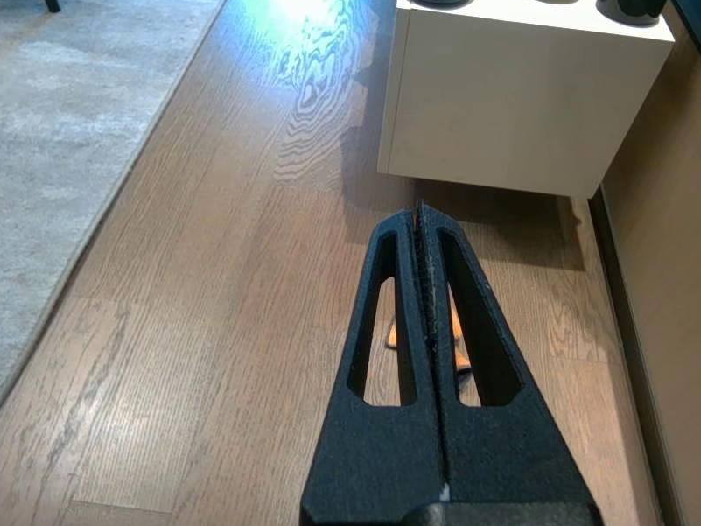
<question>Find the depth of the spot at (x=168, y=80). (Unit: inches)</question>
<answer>50.0 inches, roughly.</answer>
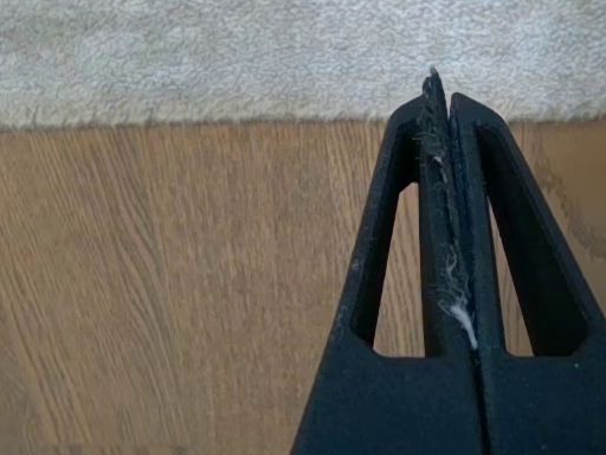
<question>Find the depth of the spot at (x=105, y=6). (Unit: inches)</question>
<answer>18.5 inches, roughly.</answer>
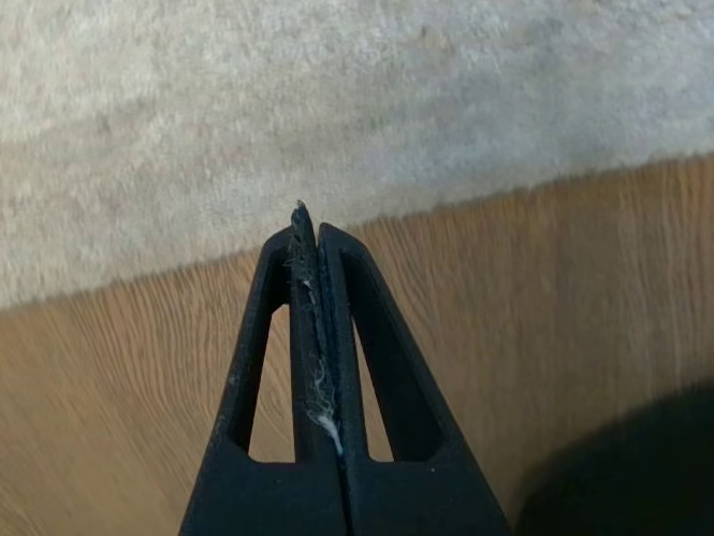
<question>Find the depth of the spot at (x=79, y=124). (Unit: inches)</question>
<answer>15.8 inches, roughly.</answer>
